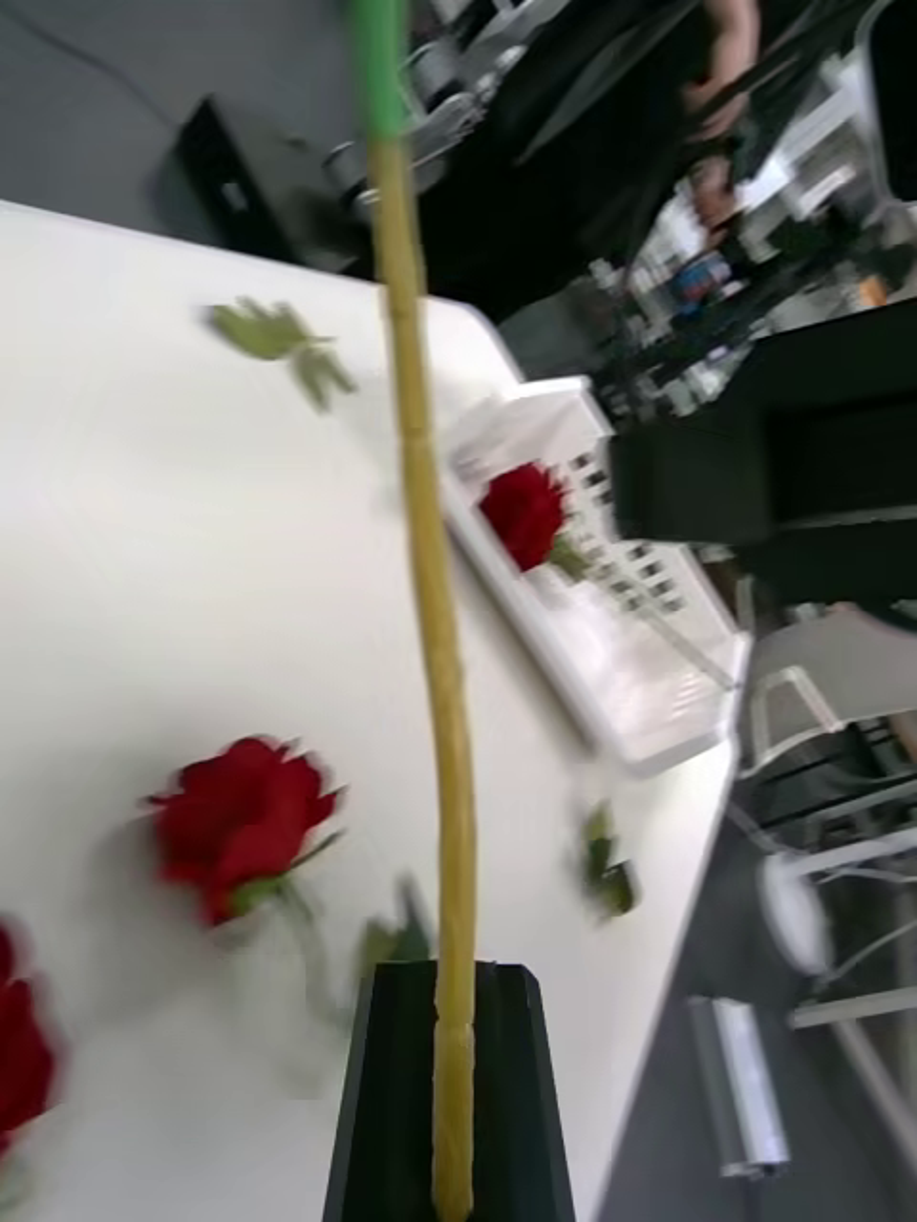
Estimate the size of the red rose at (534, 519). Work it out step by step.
Physical size ≈ 7.9 cm
Opposite edges: (504, 474), (551, 544)
Size in pixels = √((551 − 504)² + (544 − 474)²) = 84 px
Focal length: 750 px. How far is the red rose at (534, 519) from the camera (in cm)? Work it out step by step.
Depth = focal length × physical size / size in pixels = 750 × 7.9 / 84 = 70.5 cm
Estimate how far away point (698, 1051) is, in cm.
205.1
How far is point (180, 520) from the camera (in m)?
0.459
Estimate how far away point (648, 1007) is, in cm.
59.1
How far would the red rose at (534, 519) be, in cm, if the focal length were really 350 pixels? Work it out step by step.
Depth = focal length × physical size / size in pixels = 350 × 7.9 / 84 = 32.9 cm
